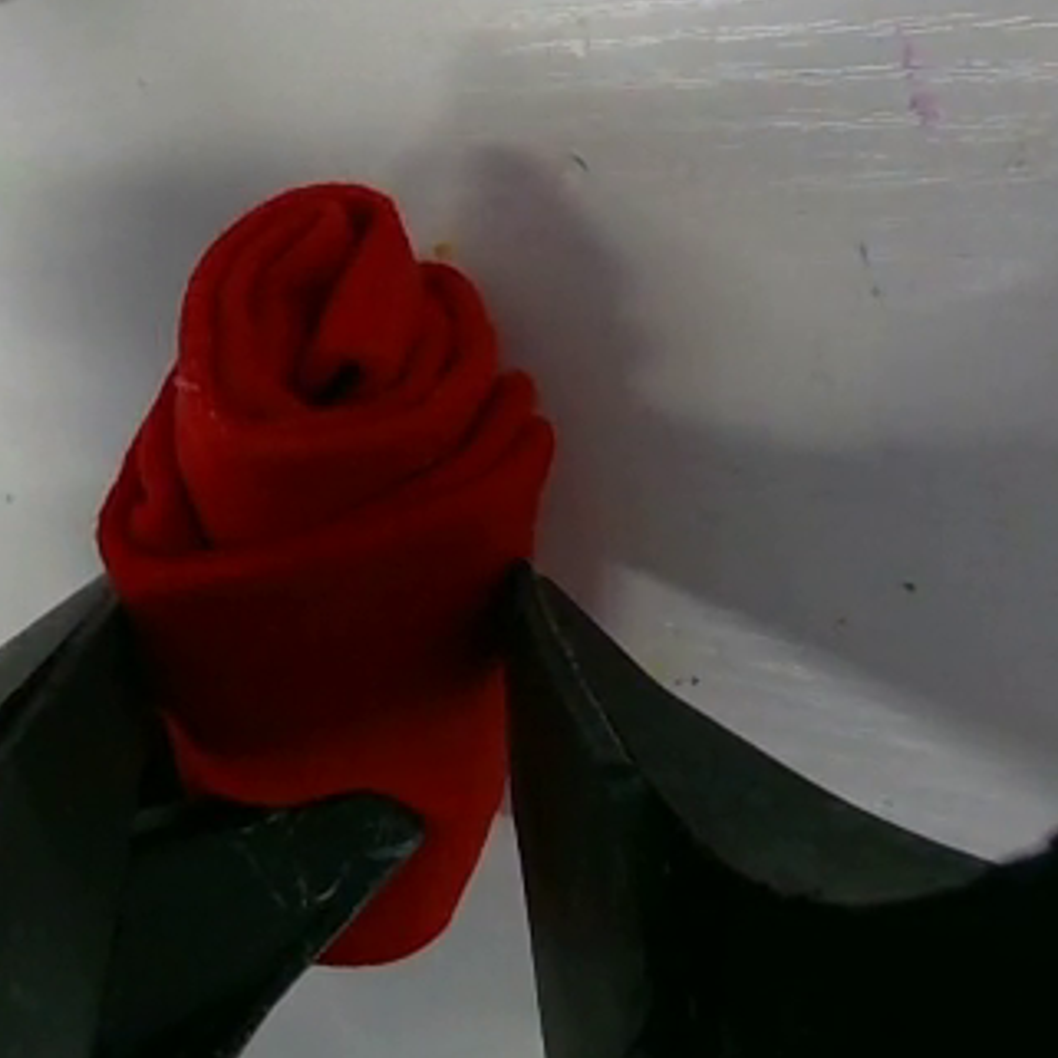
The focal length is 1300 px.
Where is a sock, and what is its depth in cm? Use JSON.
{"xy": [321, 509], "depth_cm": 13.3}
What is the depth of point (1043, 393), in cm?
11.7
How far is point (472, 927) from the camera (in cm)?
20.7
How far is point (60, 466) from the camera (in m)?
0.233
